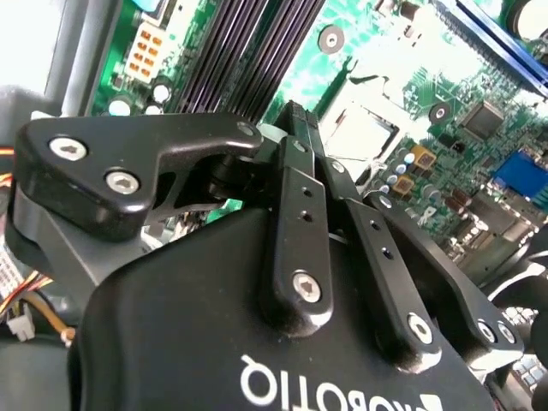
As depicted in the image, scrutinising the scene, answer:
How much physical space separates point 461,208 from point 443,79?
3.34 inches

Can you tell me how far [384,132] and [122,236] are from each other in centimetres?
14.4

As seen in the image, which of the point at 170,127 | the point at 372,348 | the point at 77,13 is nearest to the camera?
the point at 372,348

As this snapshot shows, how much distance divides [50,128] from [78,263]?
0.103ft

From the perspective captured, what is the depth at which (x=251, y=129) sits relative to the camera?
4.83 inches

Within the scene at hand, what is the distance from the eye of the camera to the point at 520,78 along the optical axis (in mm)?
179

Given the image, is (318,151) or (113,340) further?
(318,151)

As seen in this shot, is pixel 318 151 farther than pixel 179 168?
Yes

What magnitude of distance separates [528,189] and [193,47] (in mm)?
201

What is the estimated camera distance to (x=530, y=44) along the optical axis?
169 millimetres

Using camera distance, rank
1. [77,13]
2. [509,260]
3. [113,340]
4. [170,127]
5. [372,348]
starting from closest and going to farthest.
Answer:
[113,340] < [372,348] < [170,127] < [77,13] < [509,260]

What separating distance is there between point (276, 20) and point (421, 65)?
78 millimetres

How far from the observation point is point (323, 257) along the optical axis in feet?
0.262

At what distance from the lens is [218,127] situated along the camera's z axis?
112 millimetres

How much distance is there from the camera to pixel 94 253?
0.071 m

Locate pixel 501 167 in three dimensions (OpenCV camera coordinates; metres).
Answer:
(0.146, -0.024, 0.214)

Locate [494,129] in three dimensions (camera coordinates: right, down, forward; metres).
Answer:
(0.129, -0.043, 0.194)

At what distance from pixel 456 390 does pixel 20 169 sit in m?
0.106

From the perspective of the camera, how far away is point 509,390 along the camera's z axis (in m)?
0.177

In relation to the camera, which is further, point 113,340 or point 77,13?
point 77,13

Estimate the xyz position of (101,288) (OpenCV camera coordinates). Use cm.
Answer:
(-3.1, 1.5, 6.0)

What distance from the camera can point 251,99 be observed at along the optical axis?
6.09 inches

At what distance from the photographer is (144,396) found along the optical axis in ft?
0.154
